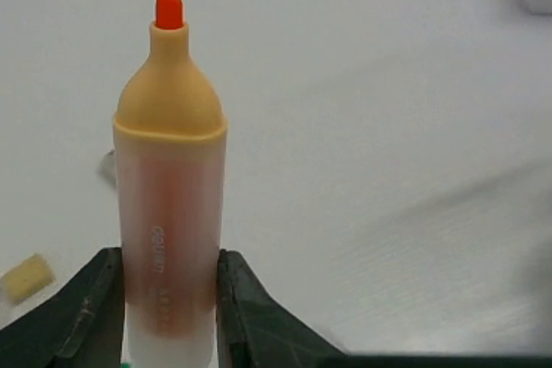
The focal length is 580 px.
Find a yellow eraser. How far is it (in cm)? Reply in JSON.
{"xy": [30, 276], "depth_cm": 41.5}
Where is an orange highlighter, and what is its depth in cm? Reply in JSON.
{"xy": [168, 116], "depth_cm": 11.0}
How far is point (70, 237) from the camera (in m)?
0.434
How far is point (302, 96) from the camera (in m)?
0.453
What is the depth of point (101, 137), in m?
0.471
